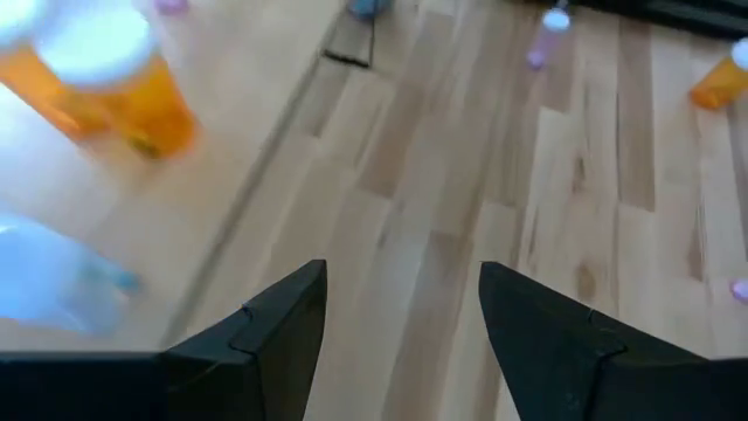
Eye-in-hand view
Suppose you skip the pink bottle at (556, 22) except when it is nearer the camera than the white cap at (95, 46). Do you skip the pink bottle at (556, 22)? yes
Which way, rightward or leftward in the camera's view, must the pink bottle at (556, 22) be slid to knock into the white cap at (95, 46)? leftward
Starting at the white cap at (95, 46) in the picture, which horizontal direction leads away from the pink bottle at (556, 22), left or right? left
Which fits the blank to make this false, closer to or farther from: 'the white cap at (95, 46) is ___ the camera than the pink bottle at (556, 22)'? farther from
